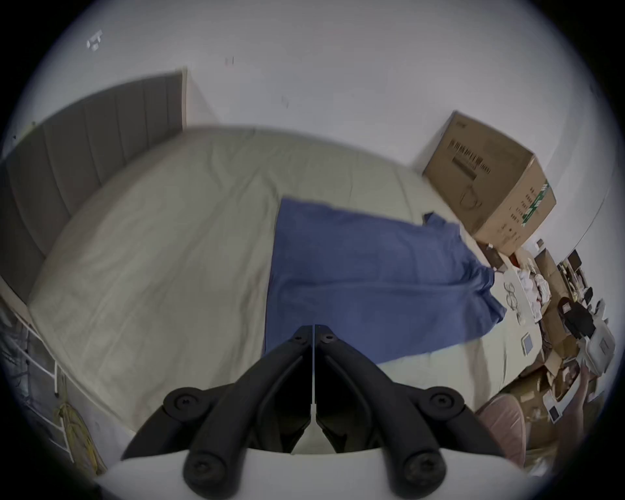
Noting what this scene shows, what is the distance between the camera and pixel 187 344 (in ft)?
0.653

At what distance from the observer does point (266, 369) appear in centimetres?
6.5

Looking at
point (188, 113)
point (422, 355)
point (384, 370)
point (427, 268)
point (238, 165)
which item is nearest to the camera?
point (384, 370)

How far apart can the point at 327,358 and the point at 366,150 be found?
1.129 metres

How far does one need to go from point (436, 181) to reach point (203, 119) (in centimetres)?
142.0

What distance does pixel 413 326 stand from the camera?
0.960 ft

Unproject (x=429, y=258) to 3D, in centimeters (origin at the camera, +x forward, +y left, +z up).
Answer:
(43.0, -31.0, -2.0)

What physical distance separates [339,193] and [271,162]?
259mm

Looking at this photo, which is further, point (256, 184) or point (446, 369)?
point (256, 184)

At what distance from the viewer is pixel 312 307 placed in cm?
27.8

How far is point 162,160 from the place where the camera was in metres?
0.488

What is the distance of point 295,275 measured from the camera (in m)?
0.310

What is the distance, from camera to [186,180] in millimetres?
427

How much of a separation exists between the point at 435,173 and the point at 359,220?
87.3 cm

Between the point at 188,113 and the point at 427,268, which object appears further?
the point at 188,113

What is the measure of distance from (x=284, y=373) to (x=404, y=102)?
1.185 meters

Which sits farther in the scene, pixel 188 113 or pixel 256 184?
pixel 188 113

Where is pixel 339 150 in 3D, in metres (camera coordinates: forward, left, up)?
(0.825, -0.132, 0.498)

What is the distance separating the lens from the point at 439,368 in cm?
24.8

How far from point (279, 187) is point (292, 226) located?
16.3cm

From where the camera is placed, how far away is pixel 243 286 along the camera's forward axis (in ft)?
0.913

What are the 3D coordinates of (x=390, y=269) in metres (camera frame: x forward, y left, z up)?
(0.370, -0.165, -0.039)

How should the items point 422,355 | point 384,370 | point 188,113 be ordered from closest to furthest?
point 384,370 → point 422,355 → point 188,113
